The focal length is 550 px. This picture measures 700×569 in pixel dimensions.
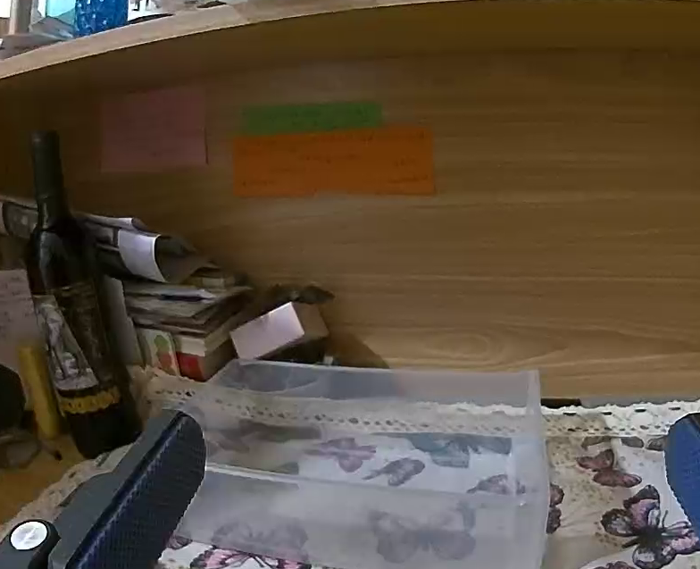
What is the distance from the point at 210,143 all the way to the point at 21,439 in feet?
1.218

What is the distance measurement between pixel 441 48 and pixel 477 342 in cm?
28.1

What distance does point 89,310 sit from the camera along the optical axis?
1.437 feet

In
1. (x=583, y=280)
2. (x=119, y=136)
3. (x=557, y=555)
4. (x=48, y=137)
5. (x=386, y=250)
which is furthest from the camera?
(x=119, y=136)

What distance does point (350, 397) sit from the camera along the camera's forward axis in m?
0.471

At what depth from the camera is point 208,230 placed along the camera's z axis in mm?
580

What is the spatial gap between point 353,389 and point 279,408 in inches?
2.90

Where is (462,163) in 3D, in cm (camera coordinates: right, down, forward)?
(10.2, -11.1, 48.9)

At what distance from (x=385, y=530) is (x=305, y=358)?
252mm

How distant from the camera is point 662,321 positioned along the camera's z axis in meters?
0.472

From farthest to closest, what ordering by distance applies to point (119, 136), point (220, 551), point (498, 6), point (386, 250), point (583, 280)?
point (119, 136) > point (386, 250) > point (583, 280) > point (220, 551) > point (498, 6)

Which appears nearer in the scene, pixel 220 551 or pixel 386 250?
pixel 220 551

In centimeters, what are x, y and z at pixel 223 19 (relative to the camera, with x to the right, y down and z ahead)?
(-8.0, -15.5, 29.5)

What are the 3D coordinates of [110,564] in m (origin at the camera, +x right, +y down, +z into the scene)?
(-0.040, 0.044, 0.074)

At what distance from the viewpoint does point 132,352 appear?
49.1 centimetres

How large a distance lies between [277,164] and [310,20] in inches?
9.78

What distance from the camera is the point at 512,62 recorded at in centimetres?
44.9

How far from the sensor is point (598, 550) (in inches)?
11.63

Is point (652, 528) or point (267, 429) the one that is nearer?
point (652, 528)

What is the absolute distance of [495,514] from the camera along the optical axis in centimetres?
26.9

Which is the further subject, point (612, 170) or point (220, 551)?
point (612, 170)

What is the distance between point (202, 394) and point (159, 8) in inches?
11.29

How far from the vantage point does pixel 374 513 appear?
0.292 meters
